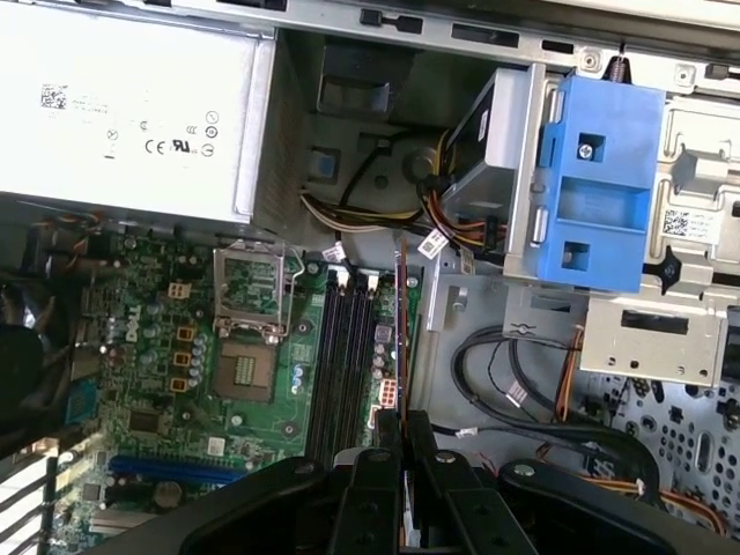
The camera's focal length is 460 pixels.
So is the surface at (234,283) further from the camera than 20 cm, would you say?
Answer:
Yes
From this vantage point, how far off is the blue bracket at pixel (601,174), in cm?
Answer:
18.0 cm
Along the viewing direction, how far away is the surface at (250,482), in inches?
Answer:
3.9 in
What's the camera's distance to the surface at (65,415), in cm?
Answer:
27.9 cm
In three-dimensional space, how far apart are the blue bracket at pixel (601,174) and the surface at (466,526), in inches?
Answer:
5.9 in
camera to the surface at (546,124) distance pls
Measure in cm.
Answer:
18.6 cm
